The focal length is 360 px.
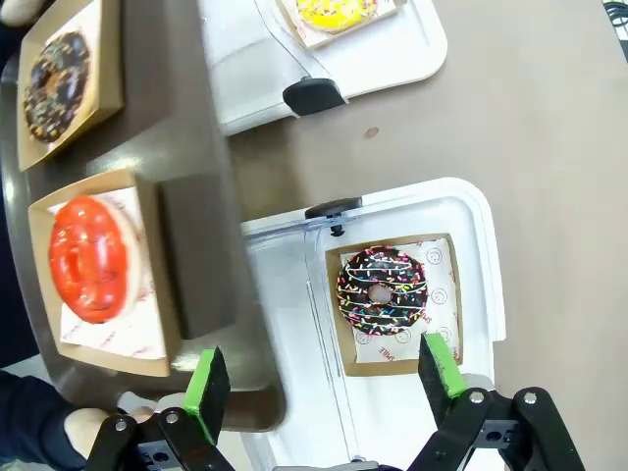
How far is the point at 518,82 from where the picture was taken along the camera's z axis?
1.049 ft

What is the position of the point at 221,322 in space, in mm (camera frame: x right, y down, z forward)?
(-57, 51, 211)

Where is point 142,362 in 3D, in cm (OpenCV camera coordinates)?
(-11.5, 8.3, 21.0)

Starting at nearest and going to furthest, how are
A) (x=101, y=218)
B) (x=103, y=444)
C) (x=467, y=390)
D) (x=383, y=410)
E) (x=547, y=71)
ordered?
1. (x=103, y=444)
2. (x=467, y=390)
3. (x=101, y=218)
4. (x=547, y=71)
5. (x=383, y=410)

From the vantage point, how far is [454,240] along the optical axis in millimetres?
348

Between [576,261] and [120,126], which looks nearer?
[120,126]

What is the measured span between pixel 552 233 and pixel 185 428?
0.391m

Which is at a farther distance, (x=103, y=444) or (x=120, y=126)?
(x=120, y=126)

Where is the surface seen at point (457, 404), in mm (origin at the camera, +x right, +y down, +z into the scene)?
(42, 48, 90)

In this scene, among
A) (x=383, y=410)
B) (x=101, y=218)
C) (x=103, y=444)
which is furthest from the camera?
(x=383, y=410)

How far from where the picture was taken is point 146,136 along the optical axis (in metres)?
0.206

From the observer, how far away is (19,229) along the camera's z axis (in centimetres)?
25.7

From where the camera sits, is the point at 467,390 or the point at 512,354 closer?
the point at 467,390

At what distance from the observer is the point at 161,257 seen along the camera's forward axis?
0.209m

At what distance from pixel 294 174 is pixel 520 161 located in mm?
254

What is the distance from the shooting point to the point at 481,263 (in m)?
0.335

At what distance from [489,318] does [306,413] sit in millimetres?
257

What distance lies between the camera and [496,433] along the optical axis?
8.7 centimetres

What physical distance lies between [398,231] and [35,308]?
375 mm

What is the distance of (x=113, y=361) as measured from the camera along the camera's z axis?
216 mm

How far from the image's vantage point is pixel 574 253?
1.062ft

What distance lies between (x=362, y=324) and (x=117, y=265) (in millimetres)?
245

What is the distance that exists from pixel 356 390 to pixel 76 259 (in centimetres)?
33.7
